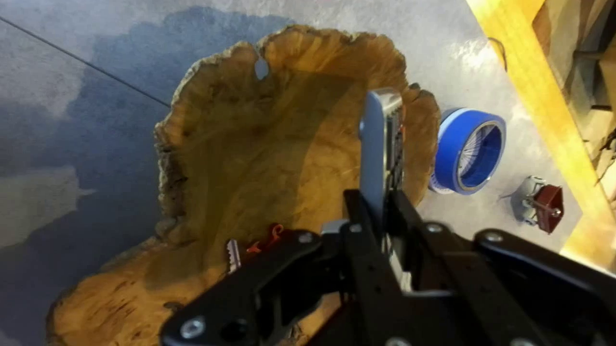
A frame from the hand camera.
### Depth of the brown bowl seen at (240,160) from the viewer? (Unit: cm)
23.8 cm.

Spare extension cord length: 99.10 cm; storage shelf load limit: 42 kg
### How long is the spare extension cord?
The spare extension cord is 99.10 cm long.

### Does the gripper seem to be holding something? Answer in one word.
Yes

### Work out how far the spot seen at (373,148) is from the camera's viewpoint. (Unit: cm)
15.0 cm.

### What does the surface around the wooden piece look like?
Smooth, grey and concrete-like

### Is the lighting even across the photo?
No, there are strong shadows

